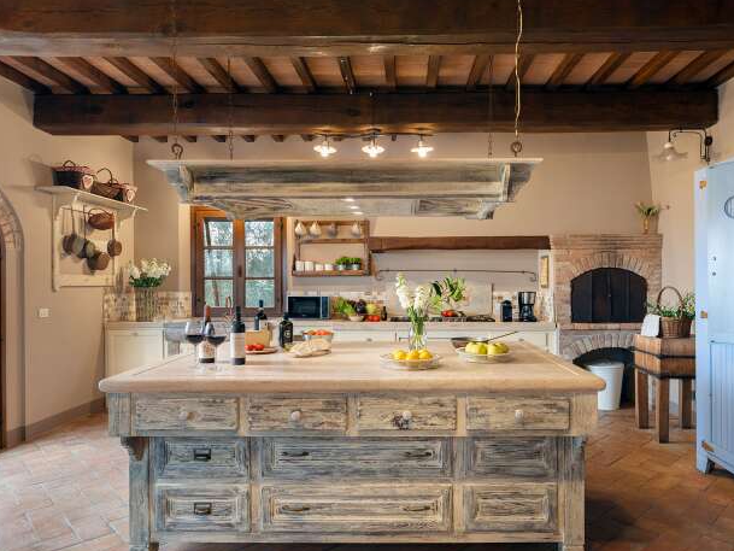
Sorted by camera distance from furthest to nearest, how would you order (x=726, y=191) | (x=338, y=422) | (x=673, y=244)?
(x=673, y=244) > (x=726, y=191) > (x=338, y=422)

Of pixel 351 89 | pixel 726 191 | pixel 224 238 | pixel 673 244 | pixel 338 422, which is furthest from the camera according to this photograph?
pixel 224 238

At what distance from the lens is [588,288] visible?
19.0 feet

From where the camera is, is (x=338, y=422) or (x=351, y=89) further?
(x=351, y=89)

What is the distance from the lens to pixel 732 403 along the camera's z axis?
325 centimetres

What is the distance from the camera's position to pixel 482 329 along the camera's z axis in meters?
5.59

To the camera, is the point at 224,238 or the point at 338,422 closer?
the point at 338,422

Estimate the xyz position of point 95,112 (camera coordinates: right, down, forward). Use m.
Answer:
(-2.51, -1.51, 4.82)

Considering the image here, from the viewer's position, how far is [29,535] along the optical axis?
2.94 meters

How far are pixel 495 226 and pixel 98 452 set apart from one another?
15.4 ft

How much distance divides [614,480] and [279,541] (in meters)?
2.39

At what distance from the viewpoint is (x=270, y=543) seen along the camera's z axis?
8.86 feet

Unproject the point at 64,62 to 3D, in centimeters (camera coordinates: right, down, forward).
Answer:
(-239, -169, 413)

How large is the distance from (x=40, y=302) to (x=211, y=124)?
2.30 m

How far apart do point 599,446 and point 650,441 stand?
506 millimetres

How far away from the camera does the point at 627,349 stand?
19.2 feet

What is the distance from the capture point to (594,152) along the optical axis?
5945 mm

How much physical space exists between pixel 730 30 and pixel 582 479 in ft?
8.65

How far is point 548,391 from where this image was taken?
2.33 metres

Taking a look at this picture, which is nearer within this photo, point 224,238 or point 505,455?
point 505,455

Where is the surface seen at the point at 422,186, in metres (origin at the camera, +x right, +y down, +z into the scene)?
(0.29, -0.47, 2.60)

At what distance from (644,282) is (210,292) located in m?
5.40

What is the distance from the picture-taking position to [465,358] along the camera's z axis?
291 centimetres
